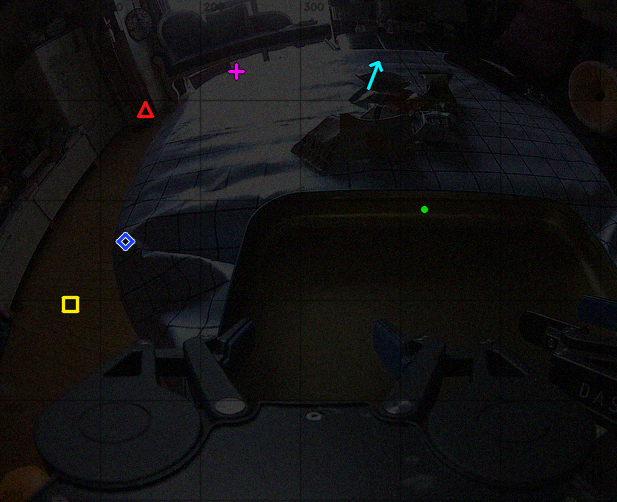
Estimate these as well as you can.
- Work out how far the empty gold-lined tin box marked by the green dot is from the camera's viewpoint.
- 231 millimetres
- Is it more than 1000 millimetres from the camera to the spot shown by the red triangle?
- yes
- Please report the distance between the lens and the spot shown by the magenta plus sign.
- 496 millimetres
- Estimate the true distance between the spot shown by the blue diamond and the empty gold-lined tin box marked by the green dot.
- 306 millimetres
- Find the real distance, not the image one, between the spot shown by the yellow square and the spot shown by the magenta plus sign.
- 1291 millimetres
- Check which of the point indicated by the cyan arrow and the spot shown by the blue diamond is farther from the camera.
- the point indicated by the cyan arrow
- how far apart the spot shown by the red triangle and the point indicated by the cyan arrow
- 2583 millimetres
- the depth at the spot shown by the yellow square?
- 993 millimetres
